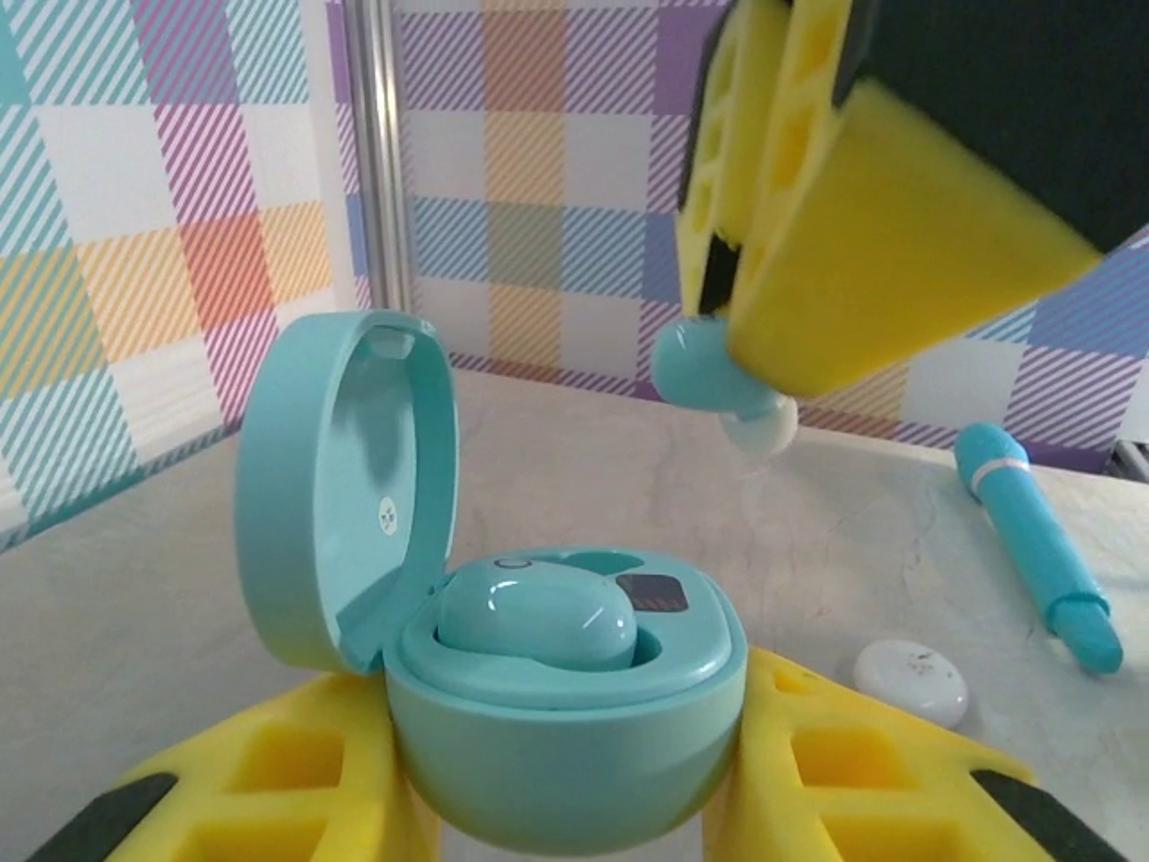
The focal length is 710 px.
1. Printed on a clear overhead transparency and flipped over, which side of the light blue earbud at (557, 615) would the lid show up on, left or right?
Right
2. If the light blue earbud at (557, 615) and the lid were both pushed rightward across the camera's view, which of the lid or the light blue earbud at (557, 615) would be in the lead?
The light blue earbud
